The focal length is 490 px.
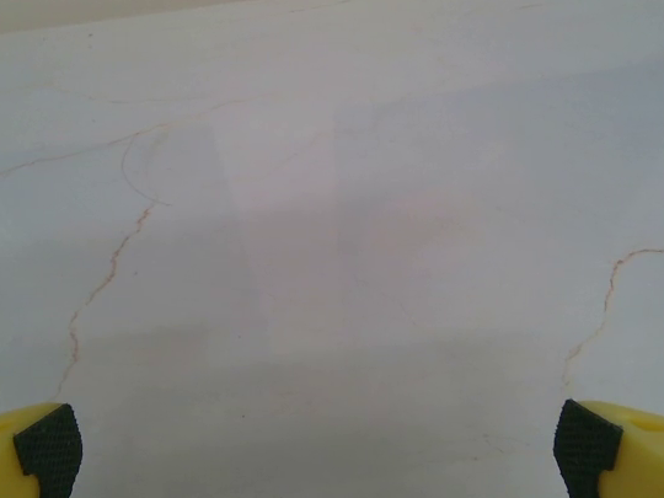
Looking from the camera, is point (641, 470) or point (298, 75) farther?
point (298, 75)

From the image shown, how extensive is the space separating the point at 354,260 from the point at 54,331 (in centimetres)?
12.6

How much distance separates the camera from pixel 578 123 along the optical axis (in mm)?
259

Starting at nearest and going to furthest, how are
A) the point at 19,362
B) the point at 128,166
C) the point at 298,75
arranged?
the point at 19,362 < the point at 128,166 < the point at 298,75

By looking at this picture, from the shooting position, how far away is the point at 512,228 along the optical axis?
0.703ft

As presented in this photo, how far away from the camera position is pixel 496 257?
204mm

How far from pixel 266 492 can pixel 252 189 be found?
0.138 m

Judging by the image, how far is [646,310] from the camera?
18.6 cm

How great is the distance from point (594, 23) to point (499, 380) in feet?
0.900

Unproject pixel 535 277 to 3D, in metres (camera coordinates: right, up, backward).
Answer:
(0.081, -0.011, -0.197)

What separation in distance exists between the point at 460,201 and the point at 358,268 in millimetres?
61

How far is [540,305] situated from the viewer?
0.619ft

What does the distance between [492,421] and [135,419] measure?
12.1cm

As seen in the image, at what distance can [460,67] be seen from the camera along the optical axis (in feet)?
0.980

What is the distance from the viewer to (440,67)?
0.983 ft

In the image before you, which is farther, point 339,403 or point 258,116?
point 258,116

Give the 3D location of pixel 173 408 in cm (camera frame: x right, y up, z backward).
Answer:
(-5.6, -5.6, -16.7)

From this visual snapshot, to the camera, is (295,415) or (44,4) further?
(44,4)

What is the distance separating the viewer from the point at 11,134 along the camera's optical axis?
27.8 cm

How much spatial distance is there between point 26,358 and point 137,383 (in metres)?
0.049

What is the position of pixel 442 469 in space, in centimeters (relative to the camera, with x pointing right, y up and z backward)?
(3.4, -6.9, -15.2)

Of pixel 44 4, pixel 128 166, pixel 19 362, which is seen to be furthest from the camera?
pixel 44 4

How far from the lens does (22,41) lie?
352mm
